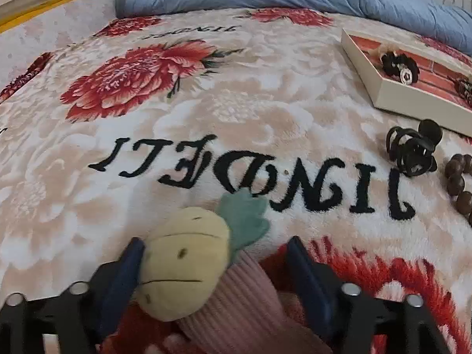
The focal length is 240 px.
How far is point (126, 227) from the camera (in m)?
0.15
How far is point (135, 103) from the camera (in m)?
0.27
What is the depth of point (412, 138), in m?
0.14
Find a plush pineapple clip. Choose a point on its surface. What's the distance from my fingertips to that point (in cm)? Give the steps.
Where the fingertips would meet: at (213, 243), depth: about 13.1 cm
Plush pineapple clip: at (187, 254), depth: about 9.3 cm
Forward = object depth - fingertip depth = 9.3 - 13.1 = -3.8 cm
Right of the fingertips: about -1.1 cm
Down from the fingertips: about -0.5 cm
Straight-line distance = sqrt(forward^2 + right^2 + down^2) = sqrt((-3.8)^2 + (-1.1)^2 + (-0.5)^2) = 4.0 cm
